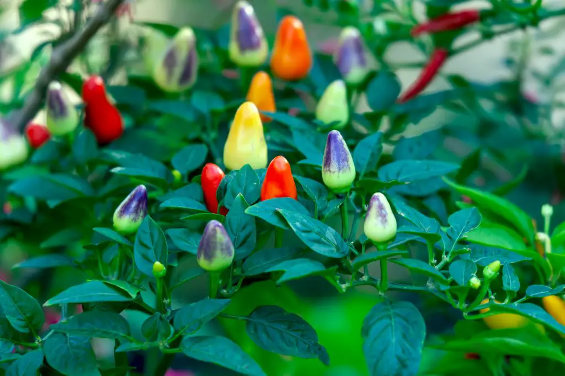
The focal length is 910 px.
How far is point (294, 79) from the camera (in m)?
0.486
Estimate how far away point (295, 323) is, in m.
0.347
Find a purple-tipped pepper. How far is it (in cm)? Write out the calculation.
Location: (337, 164)
Edge pixels: (334, 130), (340, 193)
Span in pixels = √((340 − 334)² + (193 − 130)²) = 63 px
Physical span ≈ 2.5 cm
Depth = focal length × physical span ÷ span in pixels = 910 × 2.5 ÷ 63 = 36.1 cm
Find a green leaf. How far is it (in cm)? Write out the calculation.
Location: (498, 208)
Edge pixels: (444, 179), (534, 230)
Span in pixels = √((534 − 444)² + (230 − 179)²) = 103 px
Physical span ≈ 4.5 cm
Depth = focal length × physical span ÷ span in pixels = 910 × 4.5 ÷ 103 = 39.8 cm
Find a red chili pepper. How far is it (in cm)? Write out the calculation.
Location: (447, 22)
Edge pixels: (410, 31), (480, 14)
Span in pixels = √((480 − 410)² + (31 − 14)²) = 72 px
Physical span ≈ 4.0 cm
Depth = focal length × physical span ÷ span in pixels = 910 × 4.0 ÷ 72 = 50.6 cm
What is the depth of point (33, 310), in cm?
34.8
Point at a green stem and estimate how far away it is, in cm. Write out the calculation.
Location: (345, 218)
Edge pixels: (345, 194), (345, 238)
Span in pixels = 238 − 194 = 44 px
Physical span ≈ 1.7 cm
Depth = focal length × physical span ÷ span in pixels = 910 × 1.7 ÷ 44 = 35.2 cm
